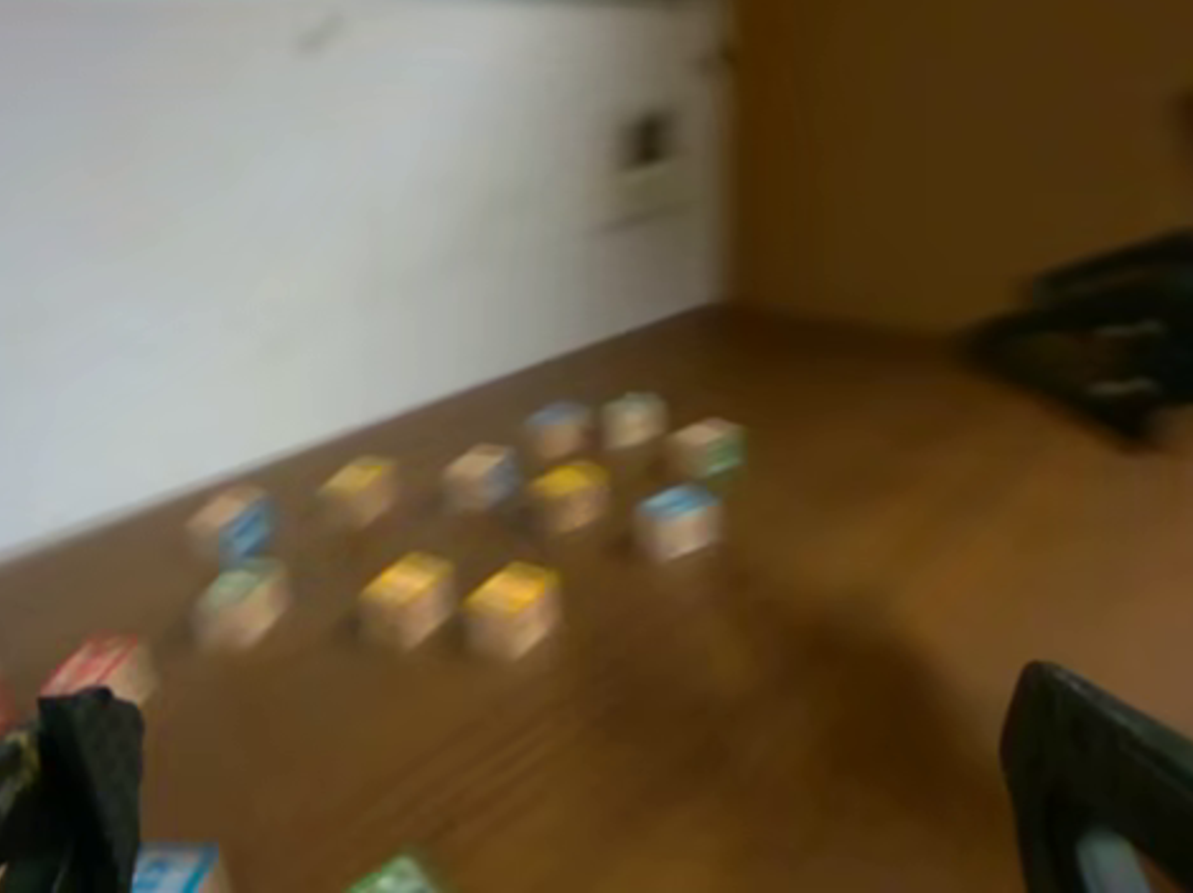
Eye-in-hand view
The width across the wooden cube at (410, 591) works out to 0.050 m.
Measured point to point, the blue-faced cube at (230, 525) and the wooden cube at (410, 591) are 0.167 m apart.
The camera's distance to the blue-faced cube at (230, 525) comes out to 0.547 m.
